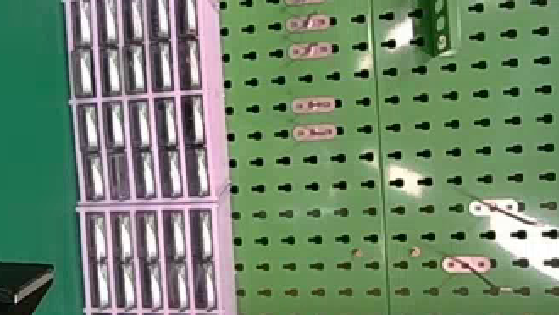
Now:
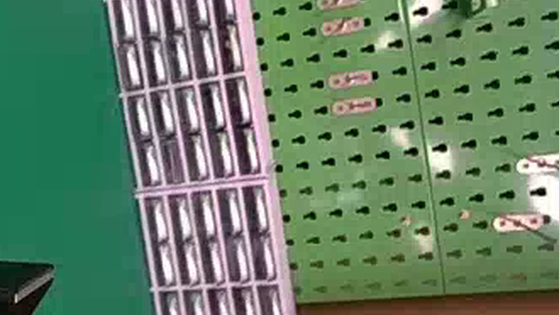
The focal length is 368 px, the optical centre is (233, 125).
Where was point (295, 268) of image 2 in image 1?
[242, 294]
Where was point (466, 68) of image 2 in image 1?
[428, 105]
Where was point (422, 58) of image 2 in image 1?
[386, 90]
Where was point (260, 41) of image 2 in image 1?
[225, 57]
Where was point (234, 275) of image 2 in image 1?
[173, 301]
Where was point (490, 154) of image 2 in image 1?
[445, 194]
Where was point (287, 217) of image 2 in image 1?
[238, 240]
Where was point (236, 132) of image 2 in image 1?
[187, 152]
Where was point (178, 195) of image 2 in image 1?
[121, 212]
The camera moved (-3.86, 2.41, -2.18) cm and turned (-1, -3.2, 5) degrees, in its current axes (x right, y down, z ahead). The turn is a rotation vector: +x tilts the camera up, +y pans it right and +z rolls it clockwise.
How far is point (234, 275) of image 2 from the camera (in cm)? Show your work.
In image 1: (173, 301)
Lens distortion: small
With the camera's turn undone = (173, 301) rotated by (1, 3.2, -5) degrees = (209, 296)
Parallax in x = 209 - 234 = -25 px
Pixels from centre = 209 - 233 = -24 px
Depth = (focal length * move right - pixels from centre * move ahead) / parallax = (368 * (-3.86) - (-24) * (-2.18)) / (-25) = (-1420.48 - 52.32) / (-25) = -1472.8 / (-25) = 58.9 cm
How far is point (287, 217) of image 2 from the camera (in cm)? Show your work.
In image 1: (238, 240)
Lens distortion: small
With the camera's turn undone = (238, 240) rotated by (1, 3.2, -5) degrees = (268, 232)
Parallax in x = 268 - 287 = -19 px
Pixels from centre = 268 - 233 = 35 px
Depth = (focal length * move right - pixels from centre * move ahead) / parallax = (368 * (-3.86) - 35 * (-2.18)) / (-19) = (-1420.48 - (-76.3)) / (-19) = -1344.18 / (-19) = 70.7 cm
